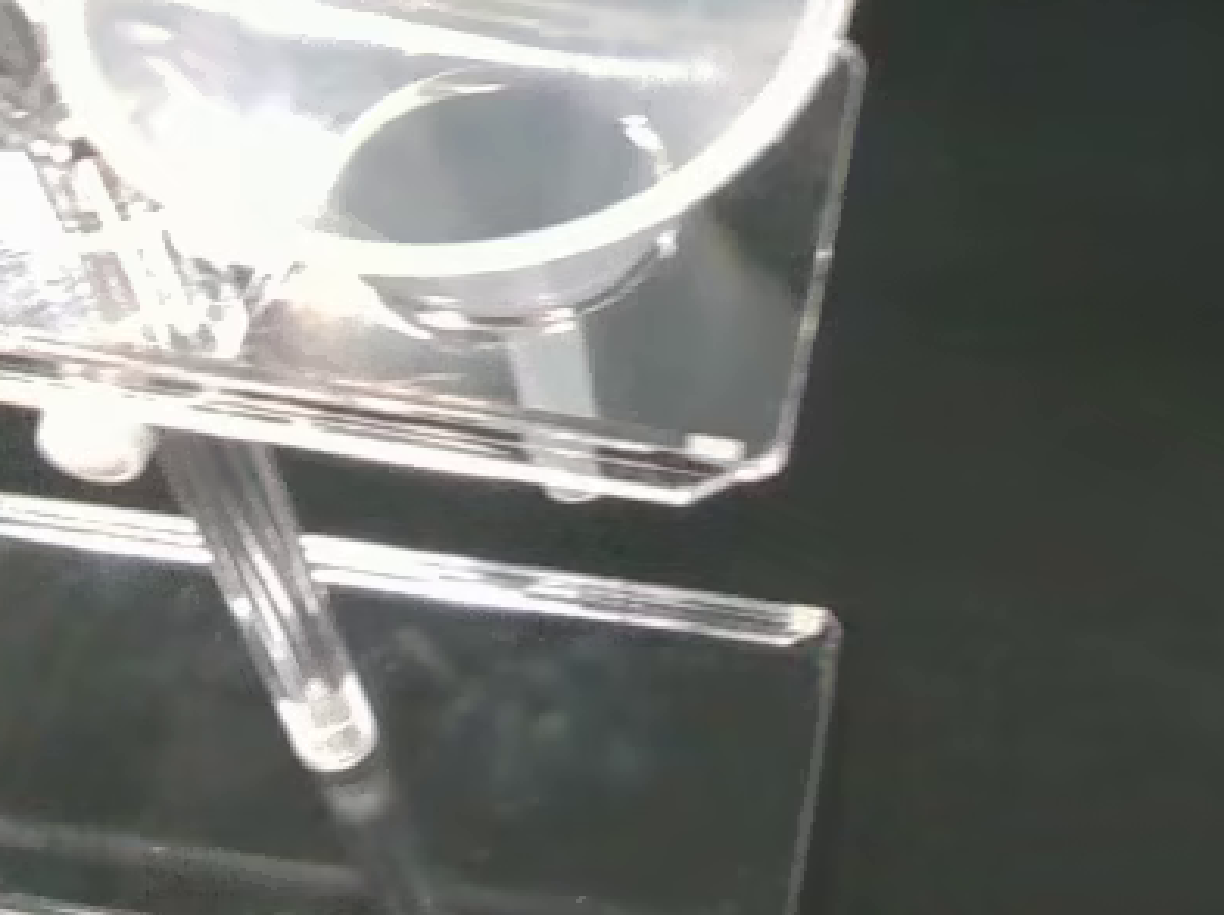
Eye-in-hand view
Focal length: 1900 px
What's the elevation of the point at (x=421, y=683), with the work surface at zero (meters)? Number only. 0.000
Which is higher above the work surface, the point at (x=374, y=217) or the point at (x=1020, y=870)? point at (x=374, y=217)
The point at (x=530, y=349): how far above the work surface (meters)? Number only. 0.177
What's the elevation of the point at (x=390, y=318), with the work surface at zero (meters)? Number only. 0.176
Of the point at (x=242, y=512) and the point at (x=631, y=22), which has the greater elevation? point at (x=631, y=22)
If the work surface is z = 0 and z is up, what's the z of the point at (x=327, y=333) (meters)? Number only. 0.174
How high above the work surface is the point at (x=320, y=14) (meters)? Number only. 0.189
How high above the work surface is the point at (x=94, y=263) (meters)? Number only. 0.171
